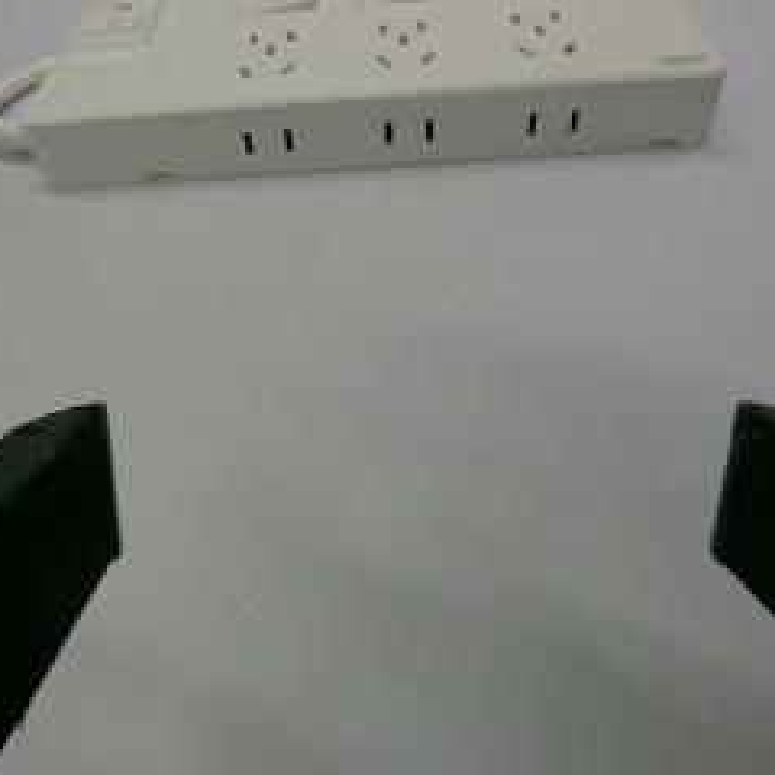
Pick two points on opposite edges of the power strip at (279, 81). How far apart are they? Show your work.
Actual span ≈ 21.0 cm
Opposite edges: (35, 98), (714, 53)
Span in pixels = sqrt((714 - 35)^2 + (98 - 53)^2) = 680 px
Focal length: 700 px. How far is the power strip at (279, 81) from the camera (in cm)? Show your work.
Distance from the camera = focal length * actual span / span in pixels = 700 * 21.0 / 680 = 21.6 cm
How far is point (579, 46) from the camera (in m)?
0.216
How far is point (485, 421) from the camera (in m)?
0.156
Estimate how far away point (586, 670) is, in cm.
12.1
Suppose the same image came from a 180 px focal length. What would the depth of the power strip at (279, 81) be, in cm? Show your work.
Distance from the camera = focal length * actual span / span in pixels = 180 * 21.0 / 680 = 5.6 cm
